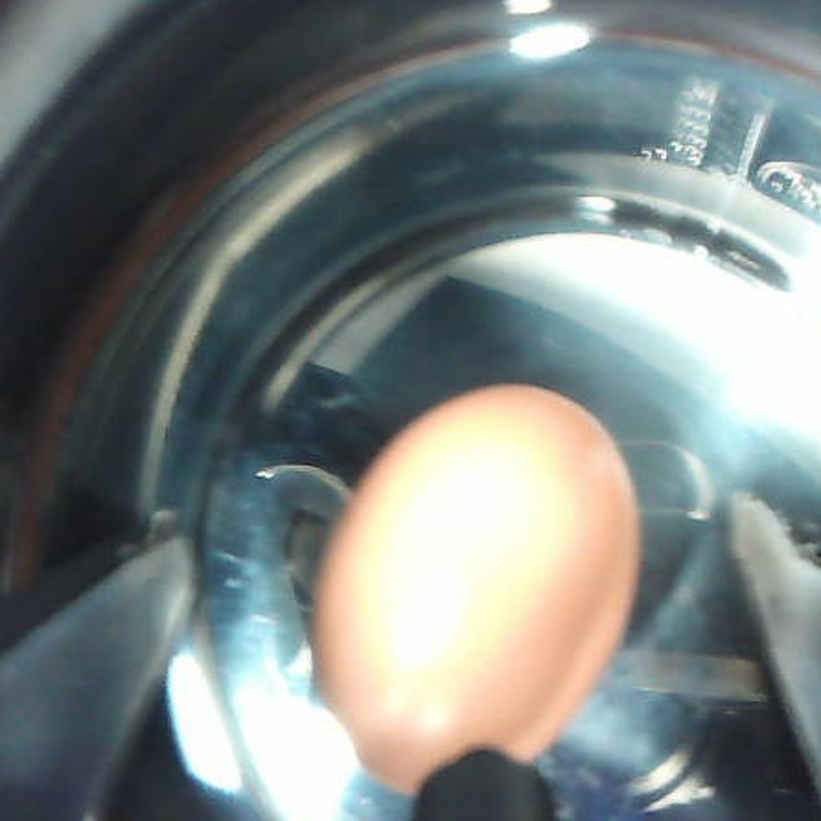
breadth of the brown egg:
3.8 cm.
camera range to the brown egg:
9.5 cm.
